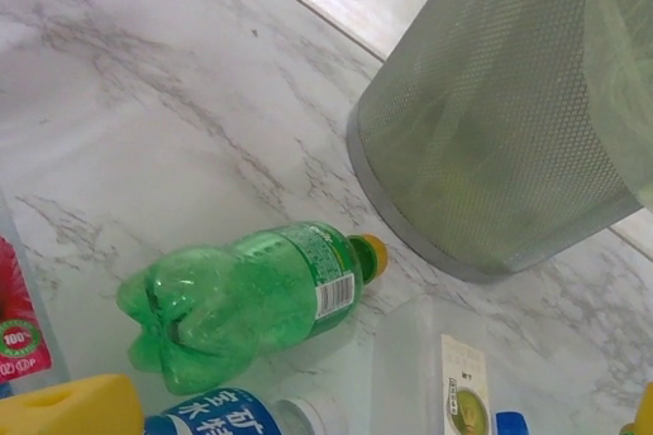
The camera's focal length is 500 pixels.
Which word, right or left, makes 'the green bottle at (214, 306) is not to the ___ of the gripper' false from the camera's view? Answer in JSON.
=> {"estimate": "left"}
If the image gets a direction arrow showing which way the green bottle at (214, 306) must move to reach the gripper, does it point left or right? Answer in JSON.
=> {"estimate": "right"}
